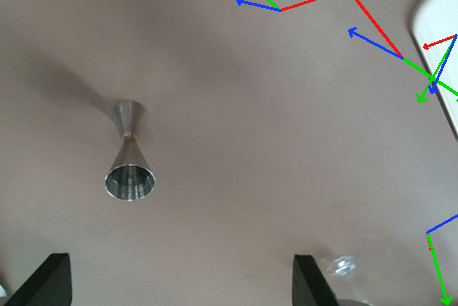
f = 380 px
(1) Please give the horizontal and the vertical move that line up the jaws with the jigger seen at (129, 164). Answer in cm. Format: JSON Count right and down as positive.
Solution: {"right_cm": -6.0, "down_cm": -1.7}
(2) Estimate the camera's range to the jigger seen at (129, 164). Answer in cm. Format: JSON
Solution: {"result_cm": 35.2}
